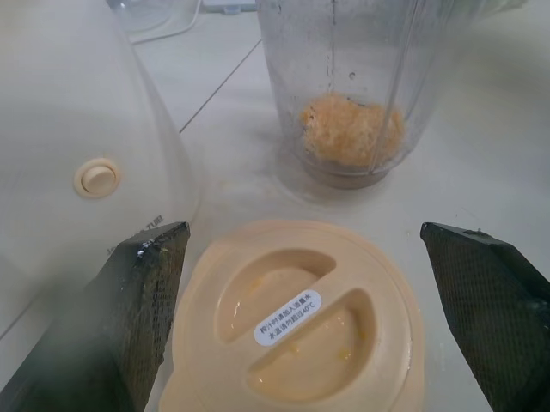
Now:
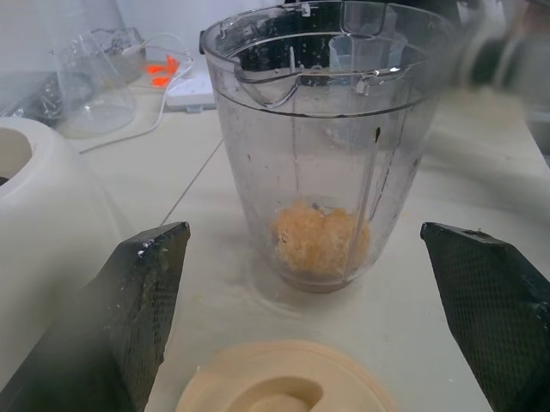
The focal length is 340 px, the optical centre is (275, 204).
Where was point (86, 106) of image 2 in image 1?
[122, 4]
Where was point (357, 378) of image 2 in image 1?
[373, 258]
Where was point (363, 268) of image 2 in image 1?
[393, 163]
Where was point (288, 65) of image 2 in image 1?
out of view
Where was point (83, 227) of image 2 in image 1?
[106, 74]
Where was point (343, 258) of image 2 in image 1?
[372, 144]
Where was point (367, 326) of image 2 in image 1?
[390, 221]
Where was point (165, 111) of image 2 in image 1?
[201, 11]
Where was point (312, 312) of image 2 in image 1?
[335, 205]
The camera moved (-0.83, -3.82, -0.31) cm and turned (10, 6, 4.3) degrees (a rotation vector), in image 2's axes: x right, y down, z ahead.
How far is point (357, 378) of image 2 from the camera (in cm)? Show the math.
Same point in image 1: (373, 258)
Lens distortion: small
With the camera's turn undone = (373, 258) rotated by (-10, -6, -4.3) degrees = (345, 313)
Parallax in y = 313 - 378 = -65 px
Pixels from centre = 313 - 204 = 109 px
Depth = (focal length × move down - pixels from centre × move ahead) / parallax = (340 × (-3.82) - 109 × (-0.31)) / (-65) = (-1298.8 - (-33.79)) / (-65) = -1265.01 / (-65) = 19.5 cm
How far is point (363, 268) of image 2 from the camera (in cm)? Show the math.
Same point in image 1: (393, 163)
Lens distortion: small
With the camera's turn undone = (393, 163) rotated by (-10, -6, -4.3) degrees = (353, 216)
Parallax in y = 216 - 268 = -52 px
Pixels from centre = 216 - 204 = 12 px
Depth = (focal length × move down - pixels from centre × move ahead) / parallax = (340 × (-3.82) - 12 × (-0.31)) / (-52) = (-1298.8 - (-3.72)) / (-52) = -1295.08 / (-52) = 24.9 cm
